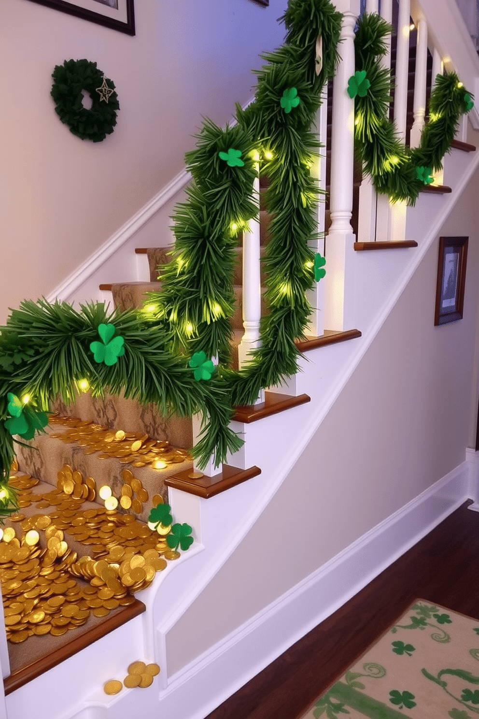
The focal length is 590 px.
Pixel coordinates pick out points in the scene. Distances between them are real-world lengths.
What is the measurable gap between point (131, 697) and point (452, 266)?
2041mm

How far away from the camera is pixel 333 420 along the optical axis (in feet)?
6.52

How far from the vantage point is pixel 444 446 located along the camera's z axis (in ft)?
9.05

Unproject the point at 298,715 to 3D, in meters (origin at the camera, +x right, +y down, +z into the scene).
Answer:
(0.16, 0.97, 1.60)

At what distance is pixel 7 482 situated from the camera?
1.19 metres

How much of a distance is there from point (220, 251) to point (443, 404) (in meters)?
1.67

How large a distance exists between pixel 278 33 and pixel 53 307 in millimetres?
2778

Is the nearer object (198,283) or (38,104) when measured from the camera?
(198,283)

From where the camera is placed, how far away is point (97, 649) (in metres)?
1.34

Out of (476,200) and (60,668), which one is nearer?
(60,668)

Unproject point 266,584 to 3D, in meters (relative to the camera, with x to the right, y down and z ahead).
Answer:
(0.08, 0.69, 1.80)

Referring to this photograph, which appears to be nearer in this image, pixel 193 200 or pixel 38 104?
pixel 193 200

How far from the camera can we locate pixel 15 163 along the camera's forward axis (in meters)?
2.11

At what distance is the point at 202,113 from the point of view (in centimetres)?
282

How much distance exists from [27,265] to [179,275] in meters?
1.02

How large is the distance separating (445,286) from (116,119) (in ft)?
5.05

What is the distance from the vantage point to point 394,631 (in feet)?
6.43

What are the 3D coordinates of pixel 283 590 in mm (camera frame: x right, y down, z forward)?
(141, 737, 1874)

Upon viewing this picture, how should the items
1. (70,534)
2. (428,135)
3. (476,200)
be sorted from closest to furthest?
(70,534) → (428,135) → (476,200)

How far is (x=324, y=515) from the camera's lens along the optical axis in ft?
6.61

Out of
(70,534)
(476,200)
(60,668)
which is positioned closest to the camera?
(60,668)

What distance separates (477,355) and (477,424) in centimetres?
35

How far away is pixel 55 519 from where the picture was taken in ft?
5.56
